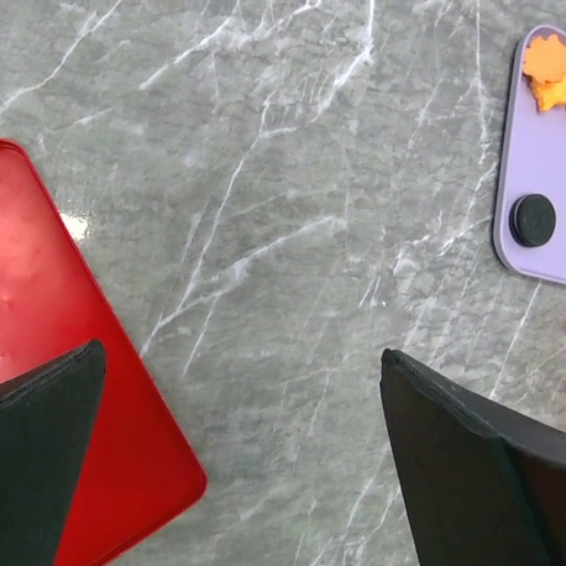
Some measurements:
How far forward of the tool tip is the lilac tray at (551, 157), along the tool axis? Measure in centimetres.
30.1cm.
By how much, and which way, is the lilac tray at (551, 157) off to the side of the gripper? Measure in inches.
10.6in right.
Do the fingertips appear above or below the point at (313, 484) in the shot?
Above.
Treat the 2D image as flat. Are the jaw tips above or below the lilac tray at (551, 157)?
Below.
